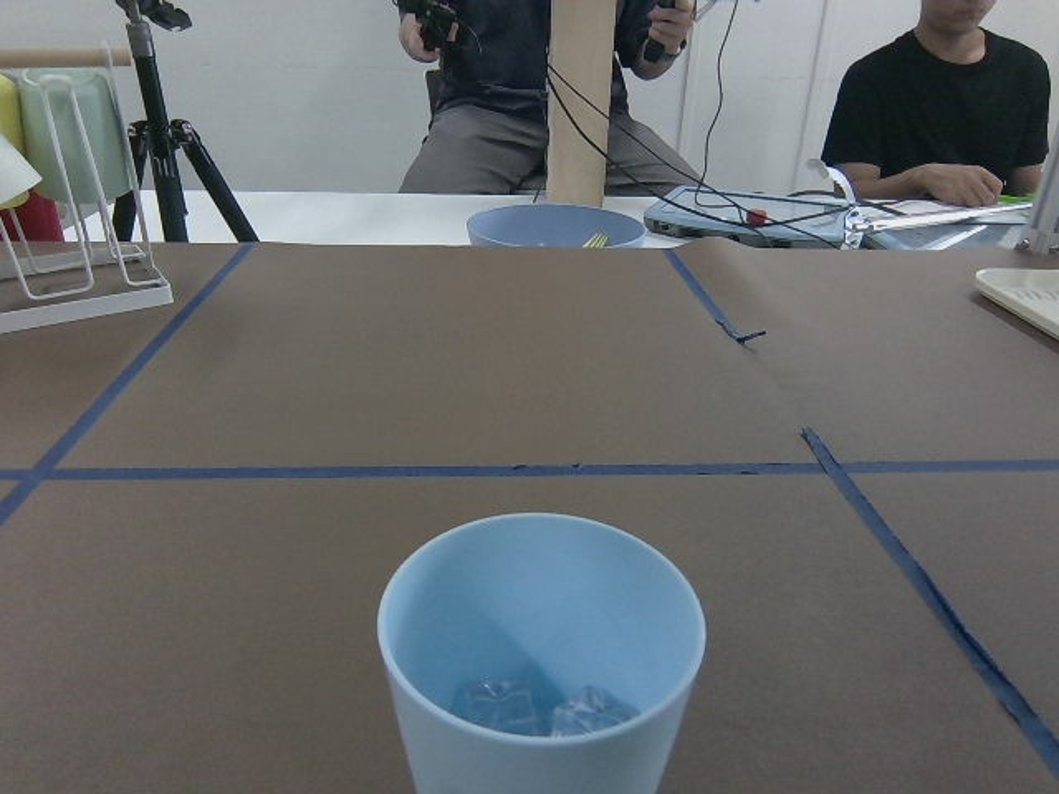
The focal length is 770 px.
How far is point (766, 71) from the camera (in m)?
2.514
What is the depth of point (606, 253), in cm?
73.3
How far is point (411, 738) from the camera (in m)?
0.173
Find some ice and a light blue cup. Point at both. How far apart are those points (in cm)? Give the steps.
Ice: at (593, 710), depth ~ 22.0 cm
Light blue cup: at (520, 224), depth ~ 90.4 cm
Offset in the image plane ~ 29.8 cm
Depth offset = 90.4 - 22.0 = 68.4 cm
Total distance = sqrt(offset in the image plane**2 + depth offset**2) = sqrt(29.8**2 + 68.4**2) = 74.6 cm
